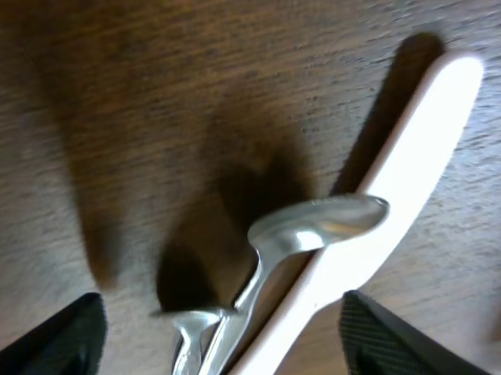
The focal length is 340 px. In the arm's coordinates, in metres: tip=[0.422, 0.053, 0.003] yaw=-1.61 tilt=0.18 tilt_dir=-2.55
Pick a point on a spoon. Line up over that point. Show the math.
Spoon: at (302, 228)
Going straight down, the gripper lands at: (217, 277)
Offset right in the picture ~ 0.021 m
Offset up in the picture ~ 0.026 m
Picture right, in the arm's axes = (cos(yaw), sin(yaw)) = (cos(-1.61), sin(-1.61)) = (-0.039, -0.999)
Picture up, in the arm's axes = (-sin(yaw), cos(yaw)) = (0.999, -0.039)
Move = offset right * picture right + offset up * picture up = 0.021 * (-0.039, -0.999) + 0.026 * (0.999, -0.039) = (0.025, -0.022) m
New position = tip + move = (0.422, 0.053) + (0.025, -0.022) = (0.447, 0.031) m
Length of the move = sqrt(0.025**2 + (-0.022)**2) = 0.033 m
Already lined up (within 0.02 m)? 0.033 >= 0.02, so no
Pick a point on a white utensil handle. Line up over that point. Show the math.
White utensil handle: at (414, 156)
Going straight down, the gripper lands at: (217, 277)
Offset right in the picture ~ 0.049 m
Offset up in the picture ~ 0.041 m
Picture right, in the arm's axes = (cos(yaw), sin(yaw)) = (cos(-1.61), sin(-1.61)) = (-0.039, -0.999)
Picture up, in the arm's axes = (-sin(yaw), cos(yaw)) = (0.999, -0.039)
Move = offset right * picture right + offset up * picture up = 0.049 * (-0.039, -0.999) + 0.041 * (0.999, -0.039) = (0.039, -0.051) m
New position = tip + move = (0.422, 0.053) + (0.039, -0.051) = (0.461, 0.002) m
Length of the move = sqrt(0.039**2 + (-0.051)**2) = 0.064 m
Already lined up (within 0.02 m)? 0.064 >= 0.02, so no
